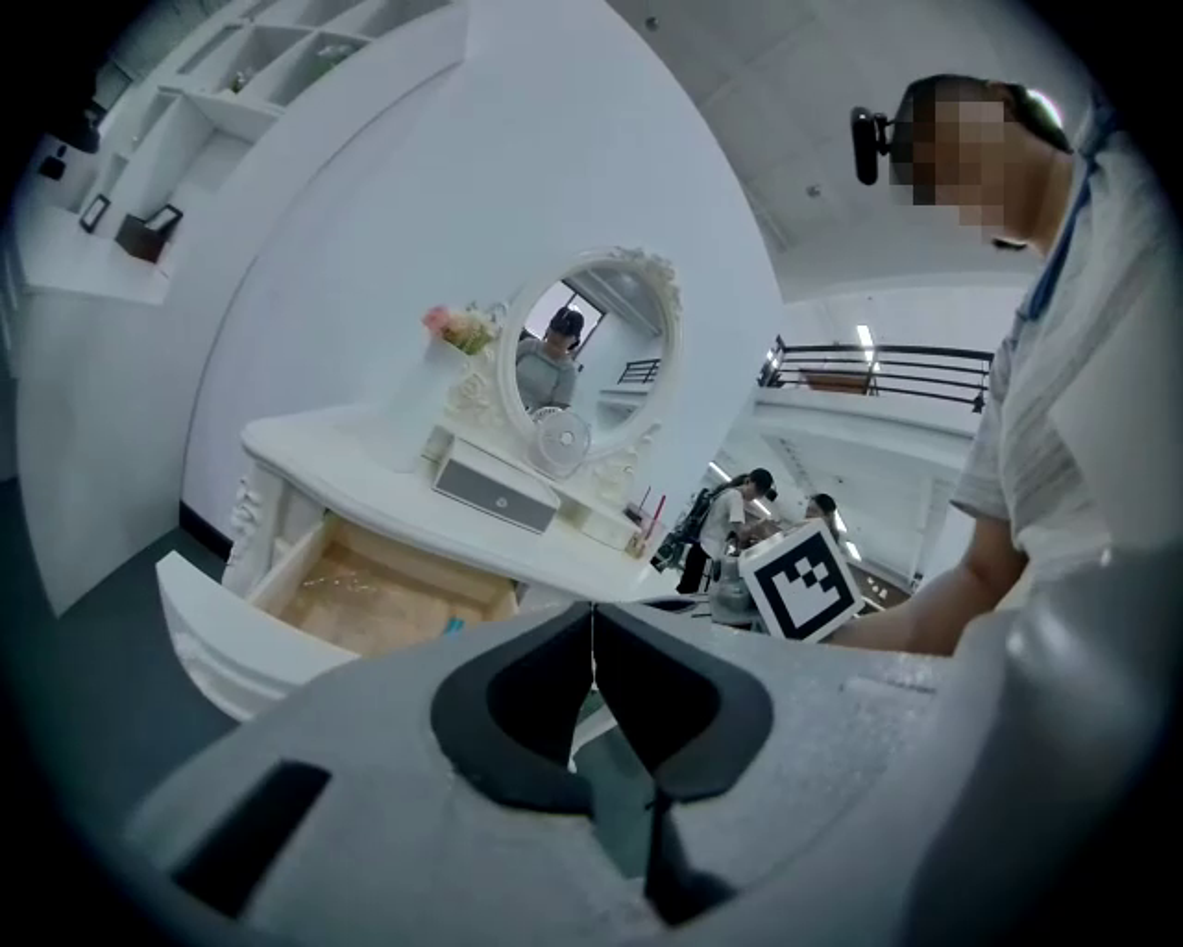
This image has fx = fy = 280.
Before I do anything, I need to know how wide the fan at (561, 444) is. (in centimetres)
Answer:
15.1 centimetres
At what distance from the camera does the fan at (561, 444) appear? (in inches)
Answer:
28.5 inches
